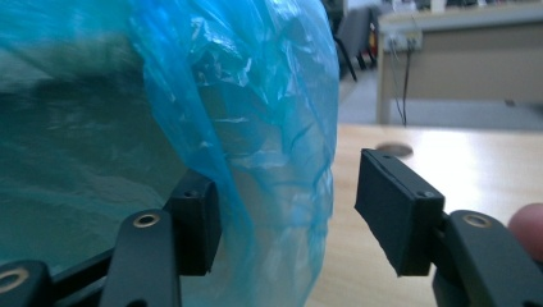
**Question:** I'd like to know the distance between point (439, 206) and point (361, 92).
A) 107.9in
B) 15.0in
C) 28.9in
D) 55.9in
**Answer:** A)

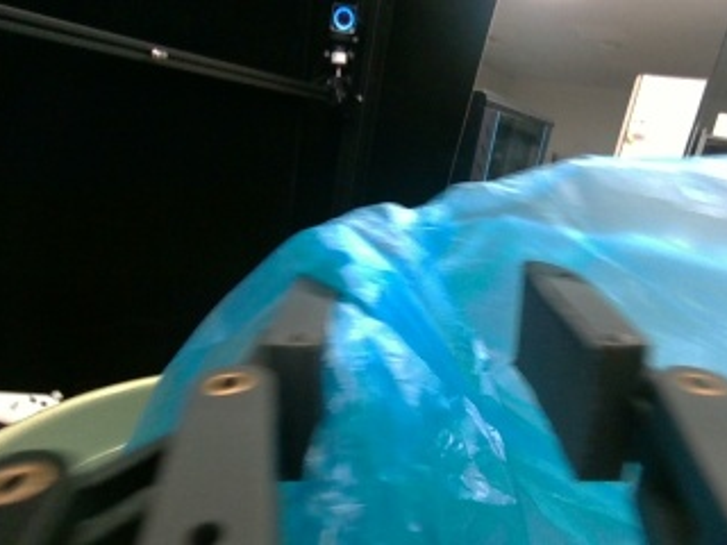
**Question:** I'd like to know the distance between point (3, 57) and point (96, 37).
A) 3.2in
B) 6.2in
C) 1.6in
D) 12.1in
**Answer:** B)

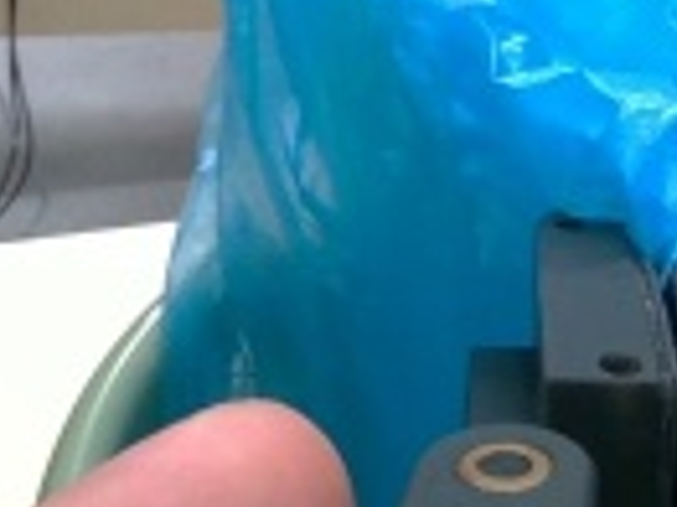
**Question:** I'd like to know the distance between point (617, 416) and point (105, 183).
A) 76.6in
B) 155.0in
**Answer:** A)

